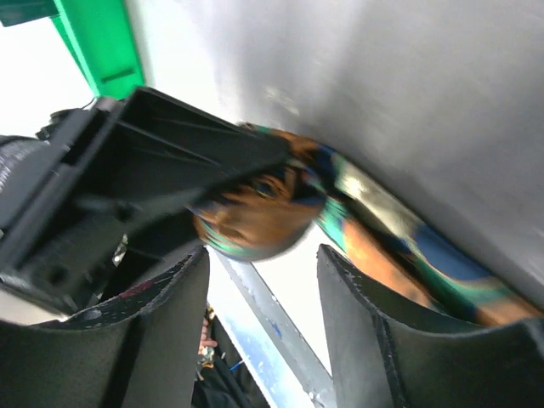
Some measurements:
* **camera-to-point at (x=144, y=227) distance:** 17.8 cm
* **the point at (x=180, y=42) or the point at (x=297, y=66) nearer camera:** The point at (x=297, y=66)
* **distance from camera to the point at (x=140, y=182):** 14.2 cm
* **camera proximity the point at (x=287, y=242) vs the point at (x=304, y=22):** The point at (x=304, y=22)
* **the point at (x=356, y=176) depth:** 14.4 cm
